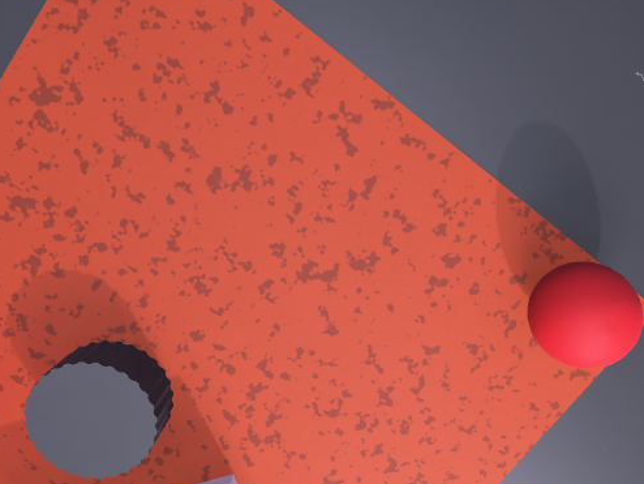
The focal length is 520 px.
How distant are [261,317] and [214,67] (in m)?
0.098

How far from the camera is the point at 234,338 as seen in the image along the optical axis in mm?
217

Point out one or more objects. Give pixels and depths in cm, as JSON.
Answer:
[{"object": "cap", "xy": [99, 410], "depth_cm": 20.3}, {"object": "ball", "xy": [584, 315], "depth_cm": 17.0}]

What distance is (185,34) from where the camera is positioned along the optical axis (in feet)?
0.631

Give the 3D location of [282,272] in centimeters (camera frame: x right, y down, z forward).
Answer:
(-1.6, 1.2, 21.0)

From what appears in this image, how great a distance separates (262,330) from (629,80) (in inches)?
6.80

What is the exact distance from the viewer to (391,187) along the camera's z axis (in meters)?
0.201

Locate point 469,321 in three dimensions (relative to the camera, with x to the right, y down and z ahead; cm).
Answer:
(6.2, 3.3, 21.1)

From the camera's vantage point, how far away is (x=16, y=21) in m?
0.194

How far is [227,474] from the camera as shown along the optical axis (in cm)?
23.0

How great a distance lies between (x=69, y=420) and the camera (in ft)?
0.671

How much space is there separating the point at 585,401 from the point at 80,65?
0.243 m

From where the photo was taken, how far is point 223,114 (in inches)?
7.79

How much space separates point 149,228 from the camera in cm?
20.8
